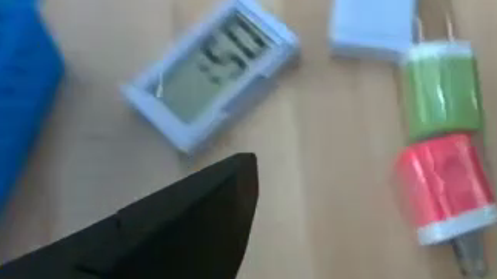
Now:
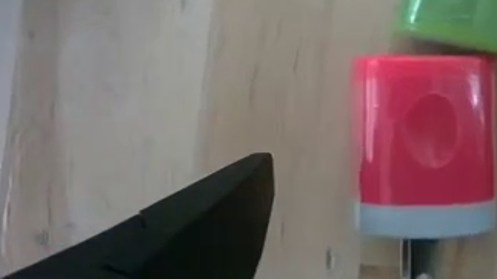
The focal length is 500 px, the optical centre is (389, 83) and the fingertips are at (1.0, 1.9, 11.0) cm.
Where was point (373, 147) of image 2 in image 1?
[428, 189]
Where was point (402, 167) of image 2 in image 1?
[446, 196]
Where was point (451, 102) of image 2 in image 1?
[459, 156]
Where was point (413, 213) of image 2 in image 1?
[460, 218]
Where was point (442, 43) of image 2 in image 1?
[442, 132]
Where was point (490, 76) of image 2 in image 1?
[471, 141]
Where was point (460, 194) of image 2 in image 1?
[480, 201]
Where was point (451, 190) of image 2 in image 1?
[475, 200]
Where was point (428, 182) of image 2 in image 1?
[462, 199]
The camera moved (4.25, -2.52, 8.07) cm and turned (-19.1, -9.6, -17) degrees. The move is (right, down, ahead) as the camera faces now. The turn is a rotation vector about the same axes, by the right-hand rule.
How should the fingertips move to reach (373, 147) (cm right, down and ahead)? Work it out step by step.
Same point in image 1: (428, 189)
Lens distortion: small
Without the rotation = (428, 189) rotated by (19.1, 9.6, 17) degrees = (504, 42)
Parallax in x = 504 - 373 = 131 px
Pixels from centre = 504 - 389 = 115 px
Depth = (focal length × move right - pixels from centre × move ahead) / parallax = (500 × 4.25 - 115 × 8.07) / 131 = (2125 - 928.05) / 131 = 1196.95 / 131 = 9.1 cm
Right of the camera = (x - centre x) × depth / focal length = (373 - 389) × 9.1 / 500 = -0.3 cm
Down from the camera = (y - centre y) × depth / focal length = (147 - 83) × 9.1 / 500 = 1.2 cm
From the fingertips = (right, down, depth) - fingertips = (-0.3, 1.2, 9.1) - (1.0, 1.9, 11.0) = (-1.3, -0.7, -1.9) cm
Between the fingers? maybe
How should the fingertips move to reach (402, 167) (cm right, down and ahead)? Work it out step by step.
Same point in image 1: (446, 196)
Lens distortion: small
Without the rotation = (446, 196) rotated by (19.1, 9.6, 17) degrees = (519, 54)
Parallax in x = 519 - 402 = 117 px
Pixels from centre = 519 - 389 = 130 px
Depth = (focal length × move right - pixels from centre × move ahead) / parallax = (500 × 4.25 - 130 × 8.07) / 117 = (2125 - 1049.1) / 117 = 1075.9 / 117 = 9.2 cm
Right of the camera = (x - centre x) × depth / focal length = (402 - 389) × 9.2 / 500 = 0.2 cm
Down from the camera = (y - centre y) × depth / focal length = (167 - 83) × 9.2 / 500 = 1.5 cm
From the fingertips = (right, down, depth) - fingertips = (0.2, 1.5, 9.2) - (1.0, 1.9, 11.0) = (-0.8, -0.4, -1.8) cm
Between the fingers? yes
